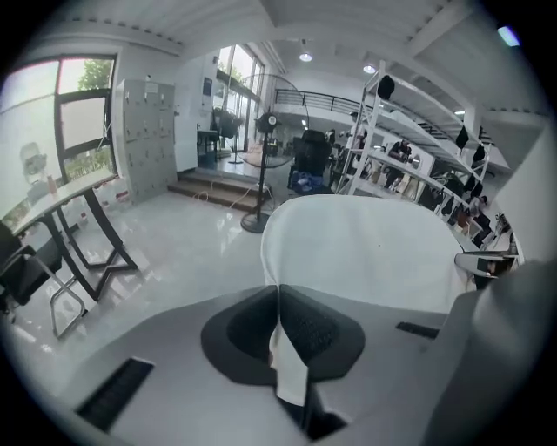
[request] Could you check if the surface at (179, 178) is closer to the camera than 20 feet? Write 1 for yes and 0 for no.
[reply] 1
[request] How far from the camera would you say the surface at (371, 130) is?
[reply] Maybe 3.3 feet.
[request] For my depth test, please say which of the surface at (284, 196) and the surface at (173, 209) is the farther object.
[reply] It's the surface at (284, 196).
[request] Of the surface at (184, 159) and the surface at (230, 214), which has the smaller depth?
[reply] That's the surface at (230, 214).
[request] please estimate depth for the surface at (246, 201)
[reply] Maybe 6.2 feet.
